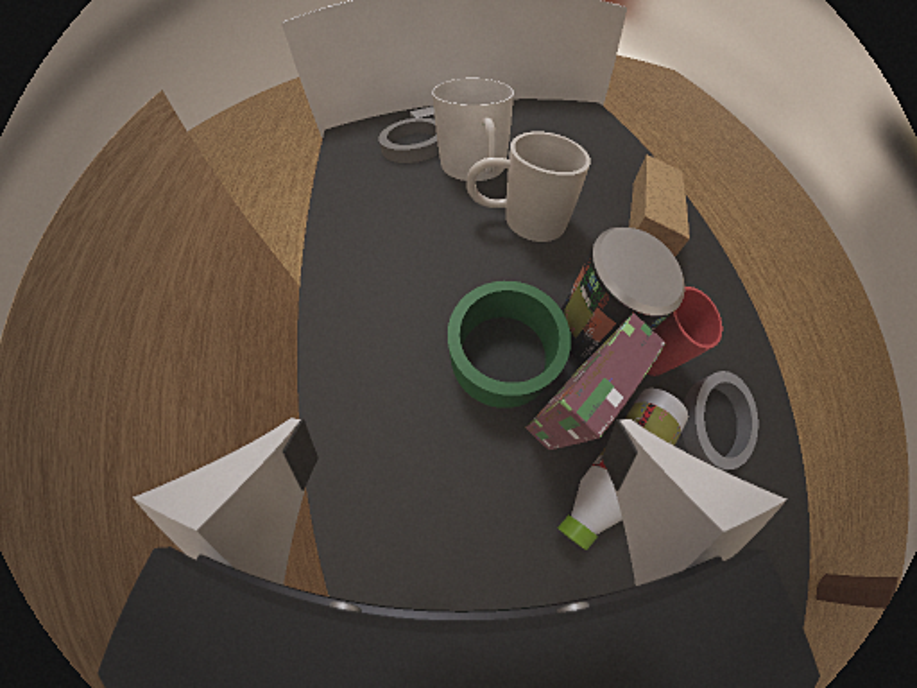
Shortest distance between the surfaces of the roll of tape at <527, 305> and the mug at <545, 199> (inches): 4
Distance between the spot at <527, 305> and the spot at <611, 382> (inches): 5
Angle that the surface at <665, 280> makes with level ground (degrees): 0
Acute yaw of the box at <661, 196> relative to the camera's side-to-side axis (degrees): 66
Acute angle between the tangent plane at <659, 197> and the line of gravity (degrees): 90
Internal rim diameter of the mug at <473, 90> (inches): 4
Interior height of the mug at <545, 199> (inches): 4
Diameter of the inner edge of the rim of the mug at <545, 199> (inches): 3
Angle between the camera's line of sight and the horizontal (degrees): 68
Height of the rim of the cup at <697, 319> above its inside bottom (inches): 3
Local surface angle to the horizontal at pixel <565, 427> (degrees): 90
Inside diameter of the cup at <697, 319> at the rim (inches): 2
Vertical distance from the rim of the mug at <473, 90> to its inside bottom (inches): 4
